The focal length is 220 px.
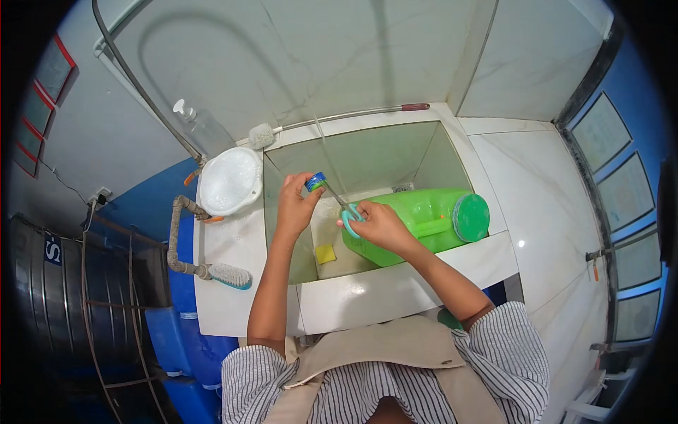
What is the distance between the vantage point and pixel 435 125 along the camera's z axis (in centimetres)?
64.8

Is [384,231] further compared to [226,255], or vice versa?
[226,255]

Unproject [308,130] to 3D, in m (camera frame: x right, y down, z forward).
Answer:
(-0.108, -0.252, 0.641)

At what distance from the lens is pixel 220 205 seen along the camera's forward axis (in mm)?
503

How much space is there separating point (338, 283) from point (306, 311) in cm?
10.6

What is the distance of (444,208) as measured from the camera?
496 mm

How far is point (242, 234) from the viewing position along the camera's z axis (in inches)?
21.39

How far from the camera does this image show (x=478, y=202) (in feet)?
1.531

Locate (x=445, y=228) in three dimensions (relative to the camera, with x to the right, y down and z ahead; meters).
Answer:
(0.233, 0.038, 0.455)

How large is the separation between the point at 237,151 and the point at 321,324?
19.78 inches

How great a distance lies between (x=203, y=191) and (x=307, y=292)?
391mm

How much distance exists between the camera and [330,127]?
2.115 ft

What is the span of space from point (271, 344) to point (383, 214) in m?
0.308

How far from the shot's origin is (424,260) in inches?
12.72

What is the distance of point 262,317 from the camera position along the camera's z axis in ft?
1.084

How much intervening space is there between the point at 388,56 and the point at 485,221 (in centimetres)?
50.5

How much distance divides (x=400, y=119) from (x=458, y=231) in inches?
15.04

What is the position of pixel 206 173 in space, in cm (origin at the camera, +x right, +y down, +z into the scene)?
(-39.0, -10.9, 52.5)

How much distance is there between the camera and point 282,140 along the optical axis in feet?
2.084

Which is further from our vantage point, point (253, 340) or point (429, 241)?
point (429, 241)
